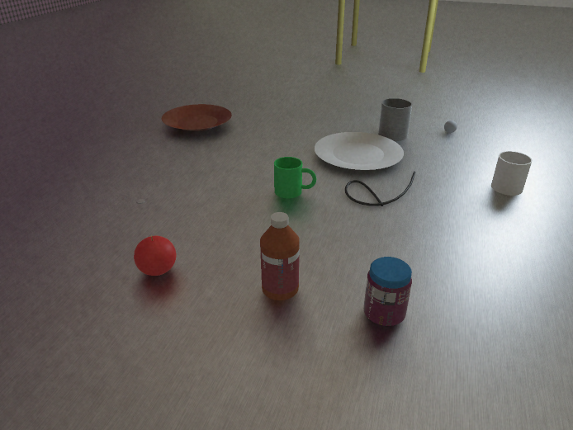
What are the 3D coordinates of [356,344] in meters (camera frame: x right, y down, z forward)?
(0.113, 0.211, 0.765)

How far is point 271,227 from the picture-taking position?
0.804m

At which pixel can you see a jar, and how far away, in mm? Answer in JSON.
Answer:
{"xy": [387, 290], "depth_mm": 753}

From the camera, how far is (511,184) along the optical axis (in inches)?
45.25

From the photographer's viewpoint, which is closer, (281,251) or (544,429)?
(544,429)

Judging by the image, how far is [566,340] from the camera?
2.524 ft

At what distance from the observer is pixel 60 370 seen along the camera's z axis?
2.384 feet

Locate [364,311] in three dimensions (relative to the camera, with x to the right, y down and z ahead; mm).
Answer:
(135, 167, 816)

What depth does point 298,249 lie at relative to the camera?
820 millimetres

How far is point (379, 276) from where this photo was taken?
75.4cm

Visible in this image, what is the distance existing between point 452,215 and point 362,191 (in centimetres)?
22.2

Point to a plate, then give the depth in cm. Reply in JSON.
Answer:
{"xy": [196, 117], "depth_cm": 159.1}

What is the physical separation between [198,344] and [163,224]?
0.373 meters

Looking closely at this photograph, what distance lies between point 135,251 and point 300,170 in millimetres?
437

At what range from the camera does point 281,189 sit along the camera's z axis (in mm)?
1146

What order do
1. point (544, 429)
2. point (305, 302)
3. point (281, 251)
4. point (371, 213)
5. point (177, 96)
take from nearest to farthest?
point (544, 429) → point (281, 251) → point (305, 302) → point (371, 213) → point (177, 96)

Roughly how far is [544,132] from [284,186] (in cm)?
93.5

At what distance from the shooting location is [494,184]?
3.889ft

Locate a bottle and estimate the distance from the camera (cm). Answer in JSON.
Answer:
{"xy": [280, 259], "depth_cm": 80.2}

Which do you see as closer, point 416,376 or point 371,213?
point 416,376
